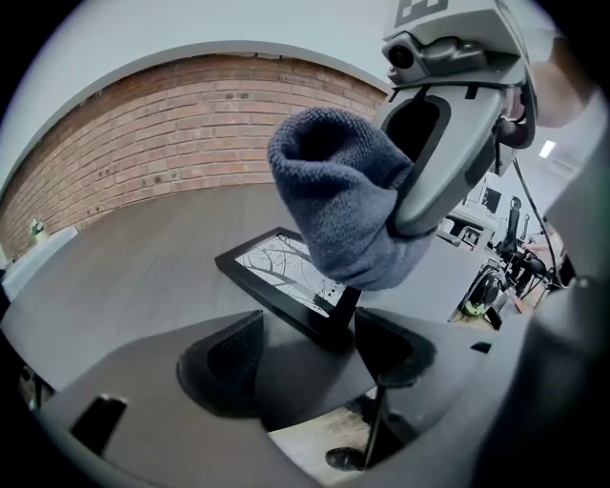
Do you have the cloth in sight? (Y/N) Y.
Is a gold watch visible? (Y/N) N.
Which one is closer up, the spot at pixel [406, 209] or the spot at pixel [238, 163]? spot at pixel [406, 209]
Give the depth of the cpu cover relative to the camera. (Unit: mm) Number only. Can't see any cpu cover.
